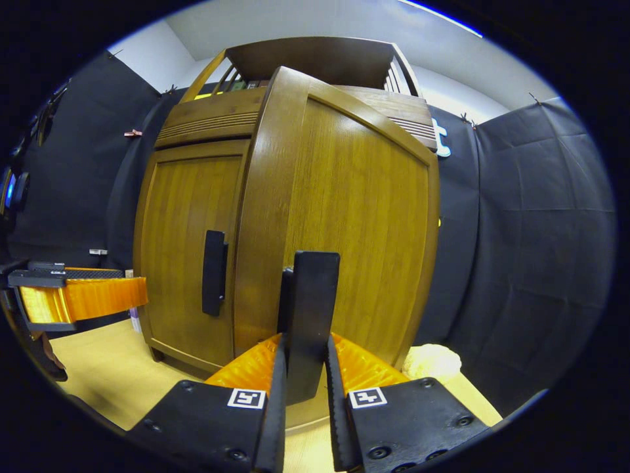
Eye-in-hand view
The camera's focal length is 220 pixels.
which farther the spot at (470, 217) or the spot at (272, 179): The spot at (470, 217).
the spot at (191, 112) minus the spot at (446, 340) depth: -21 inches.
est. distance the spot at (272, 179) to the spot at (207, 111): 14 inches.
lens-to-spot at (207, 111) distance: 13 inches.
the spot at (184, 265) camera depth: 12 inches.
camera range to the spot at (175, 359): 15 inches.
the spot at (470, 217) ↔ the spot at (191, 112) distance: 48 inches.
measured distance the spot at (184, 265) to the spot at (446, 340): 50 inches.
